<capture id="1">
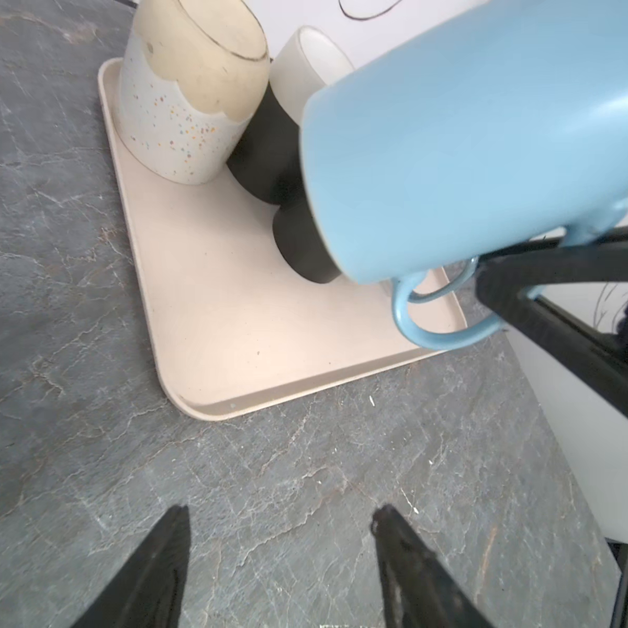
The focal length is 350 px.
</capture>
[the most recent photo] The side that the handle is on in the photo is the right.
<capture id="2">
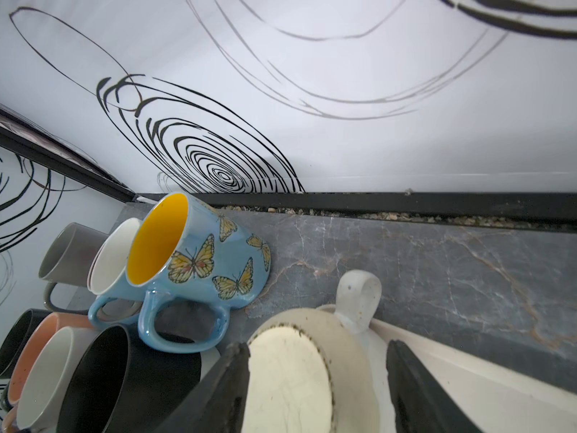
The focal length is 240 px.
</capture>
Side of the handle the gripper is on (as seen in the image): right
